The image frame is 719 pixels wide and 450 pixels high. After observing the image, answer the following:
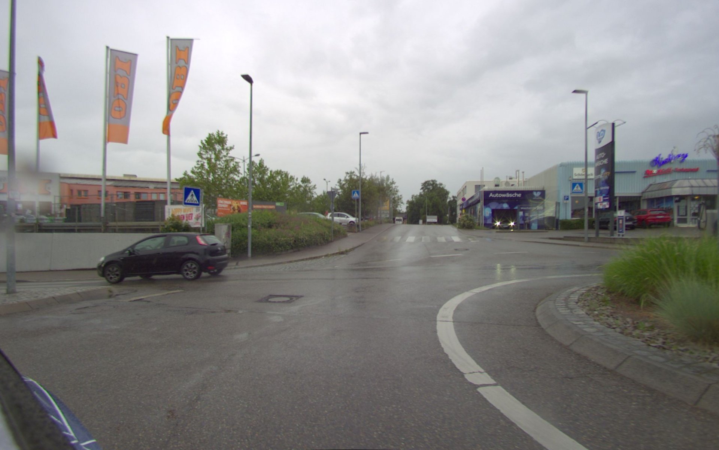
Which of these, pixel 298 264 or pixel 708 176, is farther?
pixel 708 176

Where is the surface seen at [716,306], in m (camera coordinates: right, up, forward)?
(3.75, -0.83, 3.87)

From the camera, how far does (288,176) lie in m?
60.9

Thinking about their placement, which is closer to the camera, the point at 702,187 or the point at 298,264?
the point at 298,264

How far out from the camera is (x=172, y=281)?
37.7 feet

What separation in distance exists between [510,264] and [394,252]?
20.6 feet

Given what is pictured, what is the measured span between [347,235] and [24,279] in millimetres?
17317

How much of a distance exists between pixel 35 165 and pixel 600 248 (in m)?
28.0

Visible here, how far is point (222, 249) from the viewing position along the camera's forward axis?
36.9 ft

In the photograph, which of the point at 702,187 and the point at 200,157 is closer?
the point at 702,187

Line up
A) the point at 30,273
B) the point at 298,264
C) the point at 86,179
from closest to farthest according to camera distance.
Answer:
the point at 298,264 → the point at 30,273 → the point at 86,179

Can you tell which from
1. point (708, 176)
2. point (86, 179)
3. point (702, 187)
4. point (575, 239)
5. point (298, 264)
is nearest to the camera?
point (298, 264)

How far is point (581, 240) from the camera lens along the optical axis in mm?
20871

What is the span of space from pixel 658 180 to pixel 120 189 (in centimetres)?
6959

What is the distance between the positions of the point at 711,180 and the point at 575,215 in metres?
9.65

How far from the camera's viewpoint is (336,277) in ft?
36.9

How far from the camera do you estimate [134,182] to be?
2905 inches

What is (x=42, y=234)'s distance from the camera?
18.6m

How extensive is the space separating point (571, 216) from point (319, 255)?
2836 cm

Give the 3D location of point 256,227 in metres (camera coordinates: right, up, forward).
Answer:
(-5.20, -0.20, 19.93)

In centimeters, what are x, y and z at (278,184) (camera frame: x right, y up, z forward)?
(-1028, 519, 5112)

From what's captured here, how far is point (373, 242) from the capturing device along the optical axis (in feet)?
81.1

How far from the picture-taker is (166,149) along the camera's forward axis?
16999mm
